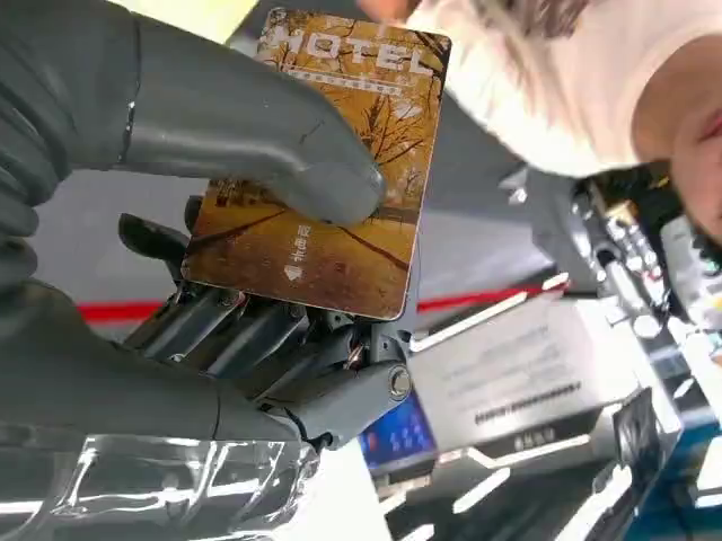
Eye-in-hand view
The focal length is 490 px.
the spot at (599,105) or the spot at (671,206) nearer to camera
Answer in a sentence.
Between the spot at (599,105) and the spot at (671,206), the one that comes first in depth is the spot at (599,105).

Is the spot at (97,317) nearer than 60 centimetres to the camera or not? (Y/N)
N

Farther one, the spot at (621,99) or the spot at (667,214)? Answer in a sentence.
Ranking the spot at (621,99) and the spot at (667,214) by depth, the farther comes out as the spot at (667,214).

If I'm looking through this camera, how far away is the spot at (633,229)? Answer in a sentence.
The camera sees the spot at (633,229) at a depth of 180.6 centimetres.

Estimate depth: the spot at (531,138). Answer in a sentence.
The camera sees the spot at (531,138) at a depth of 67.5 centimetres.

